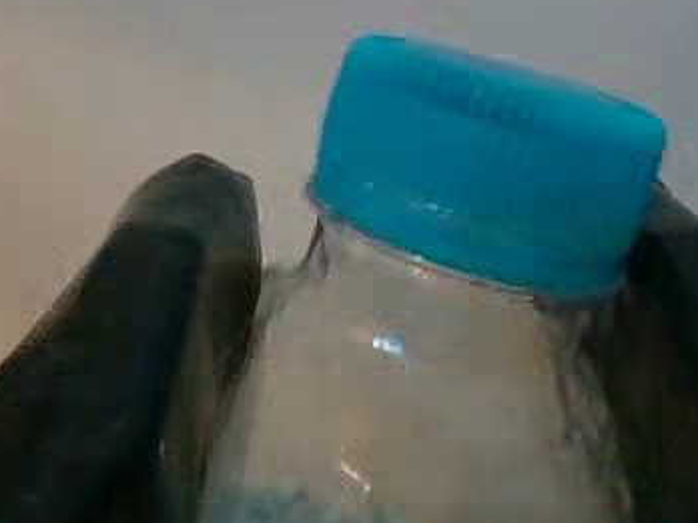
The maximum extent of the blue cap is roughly 3.1 cm.
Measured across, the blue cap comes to 1.9 cm.
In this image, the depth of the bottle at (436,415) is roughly 7.5 cm.
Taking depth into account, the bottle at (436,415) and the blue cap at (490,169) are 2.4 cm apart.
